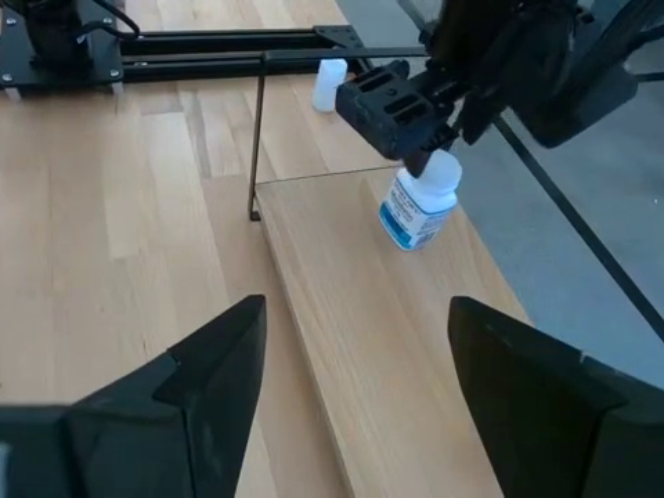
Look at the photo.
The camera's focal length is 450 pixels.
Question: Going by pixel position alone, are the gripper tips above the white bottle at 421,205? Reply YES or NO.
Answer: NO

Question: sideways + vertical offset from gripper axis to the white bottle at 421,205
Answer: 7.9 cm right and 3.9 cm down

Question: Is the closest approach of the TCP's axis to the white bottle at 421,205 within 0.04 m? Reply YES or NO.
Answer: NO

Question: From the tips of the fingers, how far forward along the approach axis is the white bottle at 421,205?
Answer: 25.4 cm

